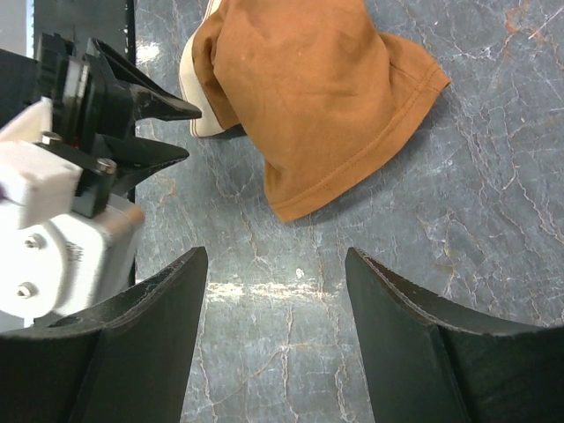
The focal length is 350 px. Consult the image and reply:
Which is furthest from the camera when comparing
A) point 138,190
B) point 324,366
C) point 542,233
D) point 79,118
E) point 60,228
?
point 138,190

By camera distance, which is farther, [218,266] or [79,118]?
[218,266]

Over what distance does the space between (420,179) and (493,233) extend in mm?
56

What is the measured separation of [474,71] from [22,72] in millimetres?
255

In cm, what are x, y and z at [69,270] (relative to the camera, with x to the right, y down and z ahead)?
(-6.7, 1.8, 10.9)

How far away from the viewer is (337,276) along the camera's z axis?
248 mm

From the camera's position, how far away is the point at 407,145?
23.7cm

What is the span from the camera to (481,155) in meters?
0.222

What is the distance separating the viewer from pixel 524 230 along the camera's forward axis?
212 mm

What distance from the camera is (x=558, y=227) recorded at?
0.207m

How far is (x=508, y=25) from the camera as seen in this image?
221mm

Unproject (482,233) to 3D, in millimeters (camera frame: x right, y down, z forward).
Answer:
(130, 13, 220)

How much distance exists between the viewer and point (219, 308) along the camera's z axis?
10.85 inches

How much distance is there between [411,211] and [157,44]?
260 mm

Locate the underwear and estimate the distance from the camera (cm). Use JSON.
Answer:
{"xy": [317, 97], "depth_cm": 20.3}

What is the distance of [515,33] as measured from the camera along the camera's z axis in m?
0.219

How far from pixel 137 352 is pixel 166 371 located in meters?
0.023

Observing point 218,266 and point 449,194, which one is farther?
point 218,266
